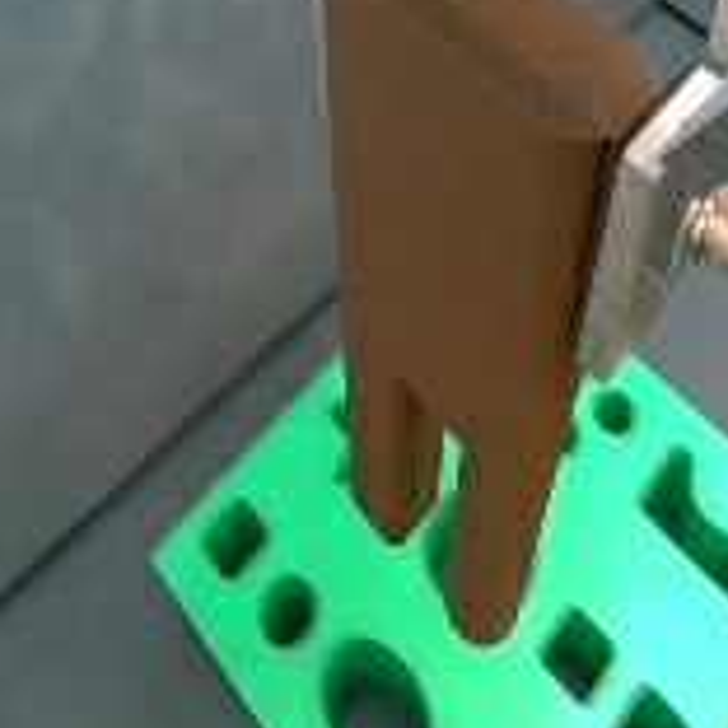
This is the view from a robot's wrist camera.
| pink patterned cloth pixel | pink patterned cloth not found |
| sensor-to-point x=63, y=221 distance | 399 mm |
| the green block at x=707, y=585 depth | 328 mm |
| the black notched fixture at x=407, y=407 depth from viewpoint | black notched fixture not visible |
